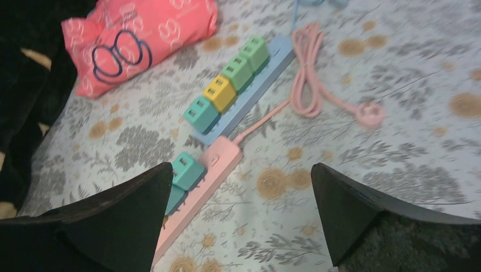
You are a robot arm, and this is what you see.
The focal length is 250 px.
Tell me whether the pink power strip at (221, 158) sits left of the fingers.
yep
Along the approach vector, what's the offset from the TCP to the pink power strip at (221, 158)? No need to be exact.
Roughly 12 cm ahead of the tips.
